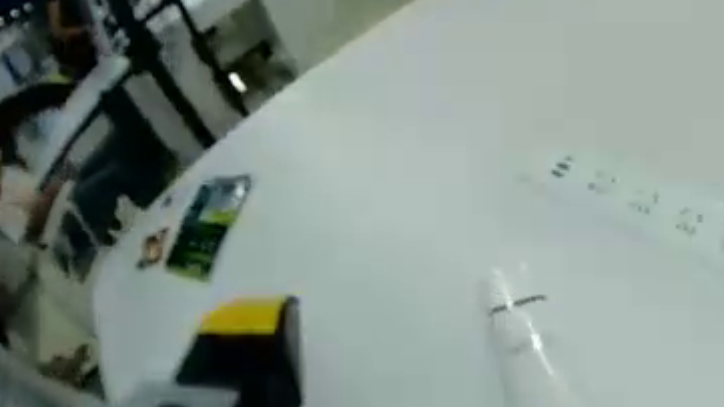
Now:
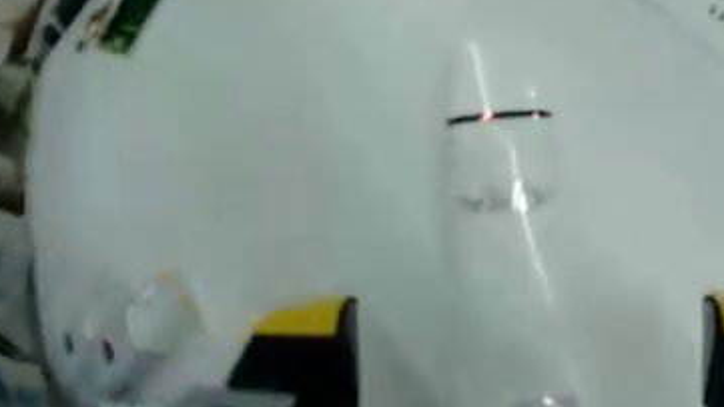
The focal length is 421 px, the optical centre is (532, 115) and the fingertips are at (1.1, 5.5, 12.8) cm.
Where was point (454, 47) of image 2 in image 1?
[479, 268]
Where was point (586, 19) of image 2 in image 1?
[555, 234]
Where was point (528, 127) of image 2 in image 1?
[535, 306]
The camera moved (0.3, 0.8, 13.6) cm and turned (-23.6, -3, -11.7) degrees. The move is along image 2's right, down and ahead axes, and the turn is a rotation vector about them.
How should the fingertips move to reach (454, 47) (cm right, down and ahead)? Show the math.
Match in image 1: (479, 268)
Lens distortion: too large to triangulate
Depth by eye ≈ 20.1 cm
Right of the camera = (x − centre x) × depth ÷ focal length = (454 − 532) × 20.1 ÷ 421 = -3.7 cm
Down from the camera = (y − centre y) × depth ÷ focal length = (47 − 115) × 20.1 ÷ 421 = -3.2 cm
Offset = (right, down, depth) − fingertips = (-3.7, -3.2, 20.1) − (1.1, 5.5, 12.8) = (-4.8, -8.7, 7.3) cm
Between the fingers? no
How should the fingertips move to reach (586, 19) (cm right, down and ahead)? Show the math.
Match in image 1: (555, 234)
Lens distortion: too large to triangulate
Depth by eye ≈ 20.4 cm
Right of the camera ≈ 2.7 cm
Down from the camera ≈ -4.8 cm
Offset = (right, down, depth) − fingertips = (2.7, -4.8, 20.4) − (1.1, 5.5, 12.8) = (1.6, -10.3, 7.6) cm
Between the fingers? no
